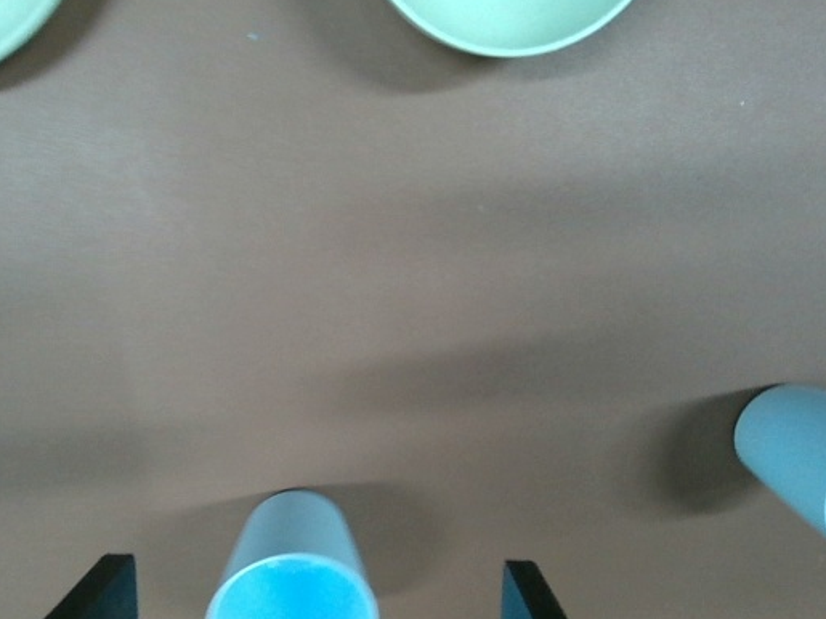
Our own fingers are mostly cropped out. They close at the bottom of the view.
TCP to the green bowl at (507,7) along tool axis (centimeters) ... 13.8
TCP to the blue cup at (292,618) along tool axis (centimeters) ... 15.8
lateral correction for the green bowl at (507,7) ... right
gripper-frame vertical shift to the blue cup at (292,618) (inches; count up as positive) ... -3.6
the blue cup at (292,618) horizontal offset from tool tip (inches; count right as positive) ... -1.0
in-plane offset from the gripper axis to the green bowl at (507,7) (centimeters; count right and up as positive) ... (7.8, 21.2)
